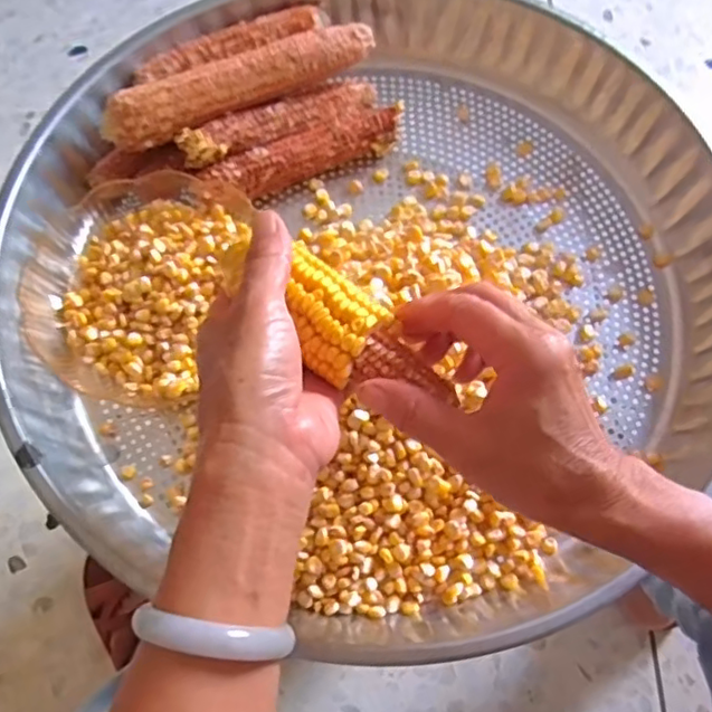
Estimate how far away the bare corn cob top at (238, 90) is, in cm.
46.5
